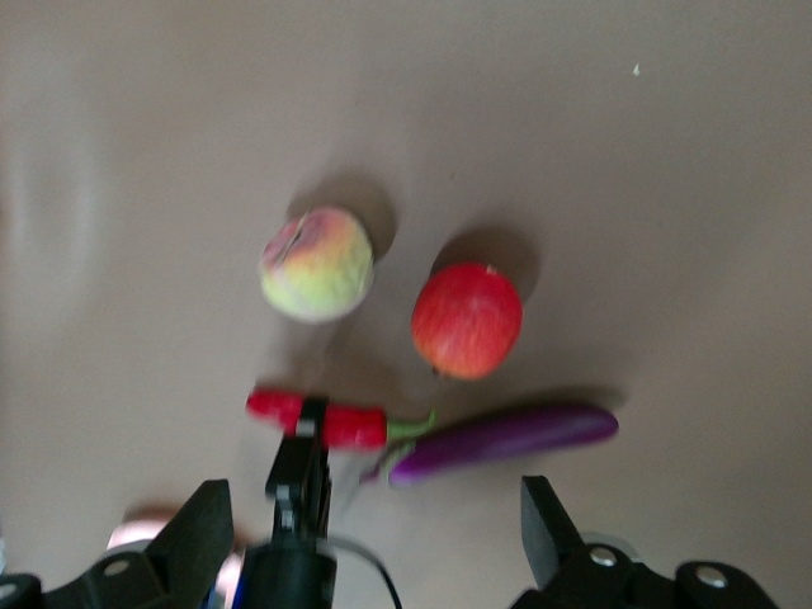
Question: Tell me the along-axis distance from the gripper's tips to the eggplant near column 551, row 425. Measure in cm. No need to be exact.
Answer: 22 centimetres

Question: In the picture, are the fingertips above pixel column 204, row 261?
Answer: no

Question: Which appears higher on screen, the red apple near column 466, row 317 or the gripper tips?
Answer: the red apple near column 466, row 317

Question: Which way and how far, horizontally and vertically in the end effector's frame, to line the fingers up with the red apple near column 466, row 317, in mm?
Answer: 49 millimetres to the right, 35 millimetres up

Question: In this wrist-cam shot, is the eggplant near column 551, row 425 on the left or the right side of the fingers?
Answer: right

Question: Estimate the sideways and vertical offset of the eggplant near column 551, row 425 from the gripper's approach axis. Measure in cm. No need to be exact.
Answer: 13 centimetres to the right, 6 centimetres down

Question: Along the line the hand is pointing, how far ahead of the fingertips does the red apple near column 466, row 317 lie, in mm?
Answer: 154 millimetres

